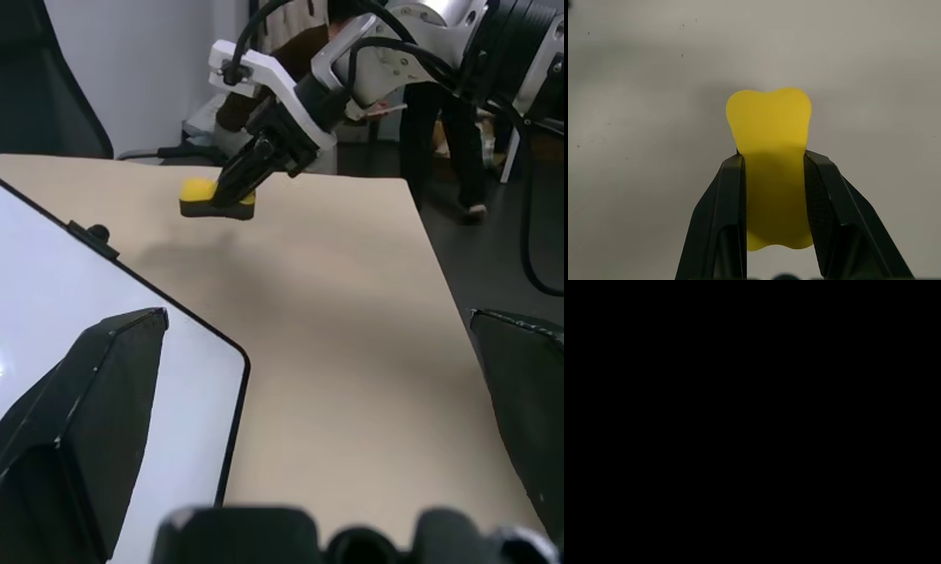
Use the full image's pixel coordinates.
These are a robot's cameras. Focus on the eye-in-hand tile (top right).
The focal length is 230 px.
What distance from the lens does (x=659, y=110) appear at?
15.2 cm

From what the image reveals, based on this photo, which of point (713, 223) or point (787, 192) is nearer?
point (713, 223)

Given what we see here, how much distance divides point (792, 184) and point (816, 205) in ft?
0.051

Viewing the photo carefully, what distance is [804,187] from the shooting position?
3.57 inches

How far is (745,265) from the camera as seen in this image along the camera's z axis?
0.229 feet

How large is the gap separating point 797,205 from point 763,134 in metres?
0.030

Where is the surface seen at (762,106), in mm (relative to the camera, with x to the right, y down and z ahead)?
(3, -14, 98)

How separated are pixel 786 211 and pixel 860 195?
3.0 cm

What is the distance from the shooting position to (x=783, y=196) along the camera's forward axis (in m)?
0.090

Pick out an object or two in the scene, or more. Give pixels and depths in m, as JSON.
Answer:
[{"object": "yellow eraser", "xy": [771, 168], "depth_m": 0.092}]

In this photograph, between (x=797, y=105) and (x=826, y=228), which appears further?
(x=797, y=105)

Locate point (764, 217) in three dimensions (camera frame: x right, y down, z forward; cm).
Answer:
(0.4, 2.9, 8.9)

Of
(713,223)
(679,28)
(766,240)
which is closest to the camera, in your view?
(713,223)

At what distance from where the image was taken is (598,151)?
14.4 centimetres

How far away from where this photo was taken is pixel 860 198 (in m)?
0.068

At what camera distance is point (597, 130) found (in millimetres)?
146

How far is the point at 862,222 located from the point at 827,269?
0.065 feet

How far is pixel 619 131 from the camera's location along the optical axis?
147mm
